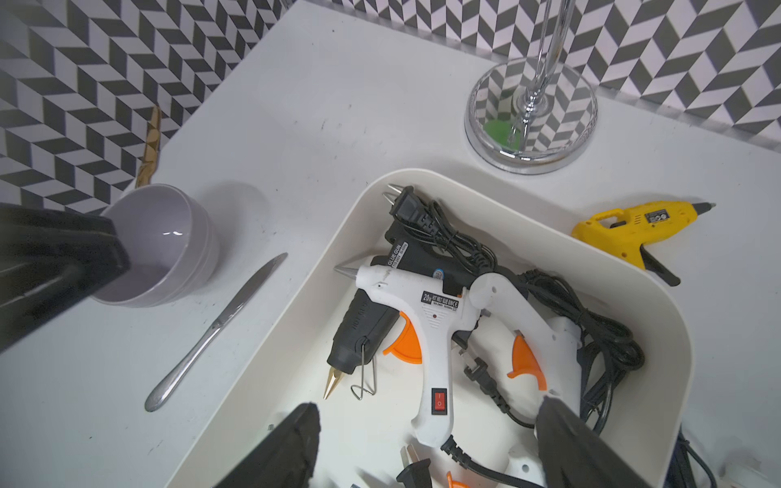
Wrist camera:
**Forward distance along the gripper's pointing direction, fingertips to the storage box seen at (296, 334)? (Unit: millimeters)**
118

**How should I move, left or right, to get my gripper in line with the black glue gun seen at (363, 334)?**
left

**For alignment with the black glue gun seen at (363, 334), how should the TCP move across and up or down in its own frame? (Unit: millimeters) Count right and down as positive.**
[-37, 73]

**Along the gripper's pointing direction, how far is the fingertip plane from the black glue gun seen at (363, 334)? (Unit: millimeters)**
114

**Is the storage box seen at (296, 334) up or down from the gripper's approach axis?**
down

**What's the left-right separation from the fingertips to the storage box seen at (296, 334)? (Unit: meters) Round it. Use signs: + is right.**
-0.10

